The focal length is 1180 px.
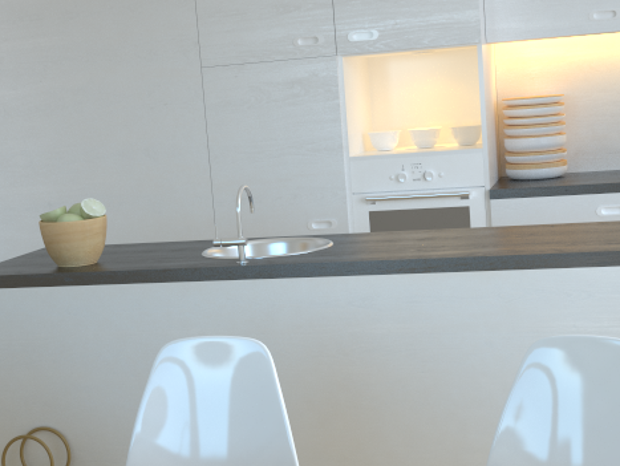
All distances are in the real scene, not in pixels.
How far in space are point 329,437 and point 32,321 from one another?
95 cm

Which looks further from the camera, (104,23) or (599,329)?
(104,23)

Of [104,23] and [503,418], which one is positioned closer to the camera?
[503,418]

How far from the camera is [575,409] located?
2327mm

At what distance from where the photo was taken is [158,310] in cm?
335

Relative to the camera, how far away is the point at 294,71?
16.4 feet

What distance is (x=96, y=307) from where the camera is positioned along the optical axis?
340cm

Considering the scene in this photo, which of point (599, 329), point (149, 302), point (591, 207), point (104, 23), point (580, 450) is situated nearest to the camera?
point (580, 450)

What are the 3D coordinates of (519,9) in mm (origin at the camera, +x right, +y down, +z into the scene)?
(870, -926, 4949)

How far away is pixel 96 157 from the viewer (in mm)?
5269

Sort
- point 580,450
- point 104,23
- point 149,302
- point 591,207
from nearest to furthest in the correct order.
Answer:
point 580,450, point 149,302, point 591,207, point 104,23

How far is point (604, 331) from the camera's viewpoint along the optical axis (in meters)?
3.06

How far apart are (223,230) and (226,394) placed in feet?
8.66

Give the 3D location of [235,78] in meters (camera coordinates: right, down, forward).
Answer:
(-0.32, -0.66, 5.07)

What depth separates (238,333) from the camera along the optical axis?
3304 millimetres

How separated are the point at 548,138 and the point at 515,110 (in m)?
0.19

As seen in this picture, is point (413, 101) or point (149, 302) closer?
point (149, 302)

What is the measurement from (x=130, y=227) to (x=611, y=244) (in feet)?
8.78

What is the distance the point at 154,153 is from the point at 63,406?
6.37 ft

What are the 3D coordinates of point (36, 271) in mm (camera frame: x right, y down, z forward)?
(-817, 115, 3477)

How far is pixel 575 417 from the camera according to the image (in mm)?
2325

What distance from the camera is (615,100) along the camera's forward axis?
5282mm

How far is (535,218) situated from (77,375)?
7.19 ft
